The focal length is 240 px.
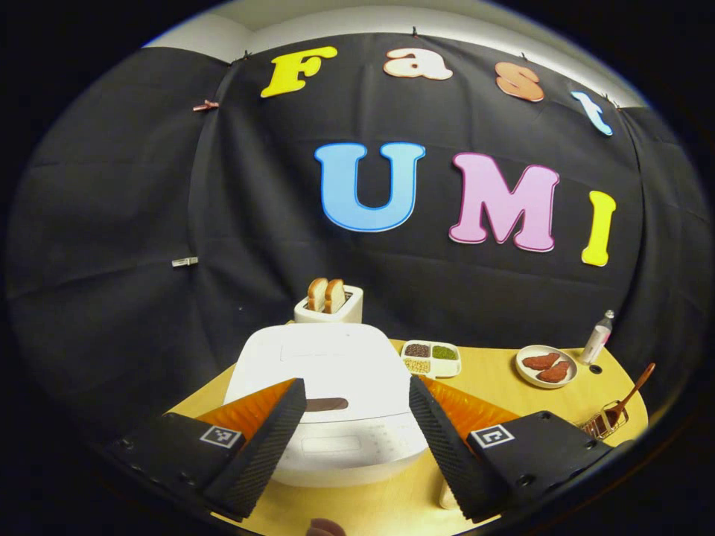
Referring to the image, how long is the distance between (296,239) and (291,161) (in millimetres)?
294

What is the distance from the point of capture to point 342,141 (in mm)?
635

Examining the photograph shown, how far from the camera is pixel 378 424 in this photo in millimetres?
191

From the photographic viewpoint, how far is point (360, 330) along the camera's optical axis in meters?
0.399

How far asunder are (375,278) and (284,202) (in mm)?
406

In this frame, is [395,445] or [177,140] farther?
[177,140]

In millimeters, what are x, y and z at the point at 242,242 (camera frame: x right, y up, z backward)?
(-413, 106, -781)

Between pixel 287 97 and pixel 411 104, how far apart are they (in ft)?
1.423

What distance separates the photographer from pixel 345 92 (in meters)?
0.582

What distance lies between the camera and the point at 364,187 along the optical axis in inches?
26.10

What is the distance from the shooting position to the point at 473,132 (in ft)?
1.790

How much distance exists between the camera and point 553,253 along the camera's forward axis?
57.1 centimetres

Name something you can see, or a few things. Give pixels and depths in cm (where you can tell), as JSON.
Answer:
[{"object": "toaster", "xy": [345, 313], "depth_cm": 50.7}, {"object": "white rice cooker", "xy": [328, 406]}, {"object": "small bottle", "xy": [598, 336]}]

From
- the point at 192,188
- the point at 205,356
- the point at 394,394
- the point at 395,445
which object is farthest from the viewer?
the point at 205,356

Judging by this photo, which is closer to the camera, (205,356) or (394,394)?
(394,394)

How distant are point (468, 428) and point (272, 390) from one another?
109 mm

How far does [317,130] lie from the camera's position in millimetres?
638

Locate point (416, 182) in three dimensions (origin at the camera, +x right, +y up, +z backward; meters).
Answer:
(0.170, 0.277, -0.628)
